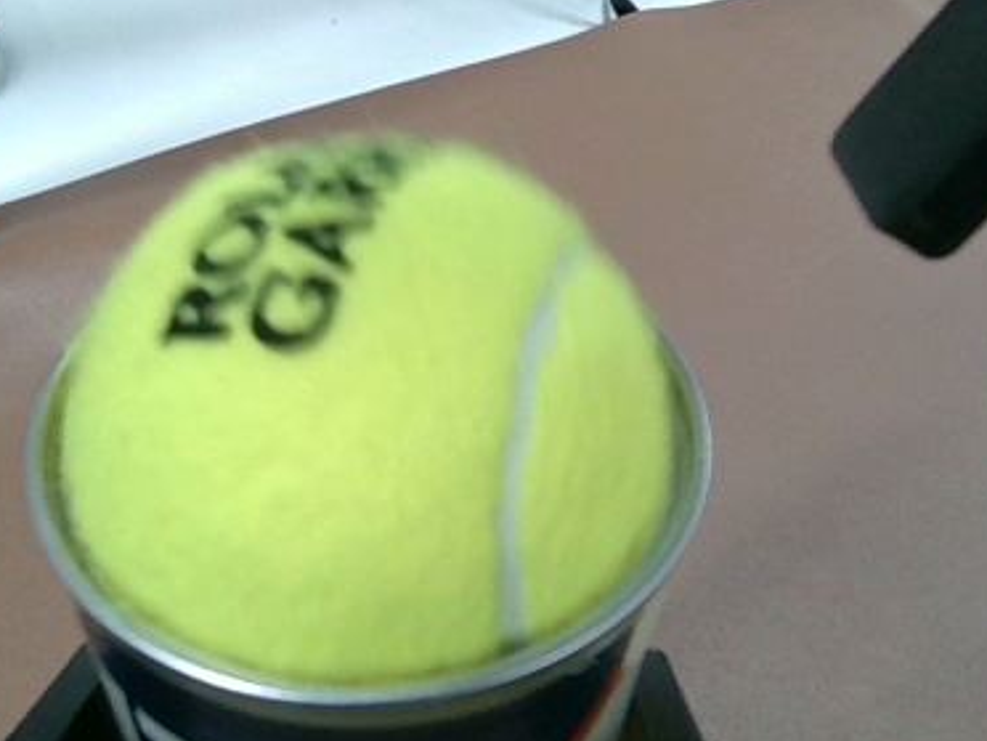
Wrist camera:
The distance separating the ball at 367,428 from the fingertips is 8.7 cm.
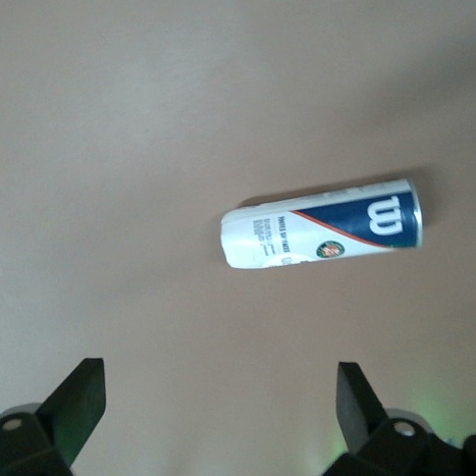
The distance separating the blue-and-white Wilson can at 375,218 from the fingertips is 28.3 cm.
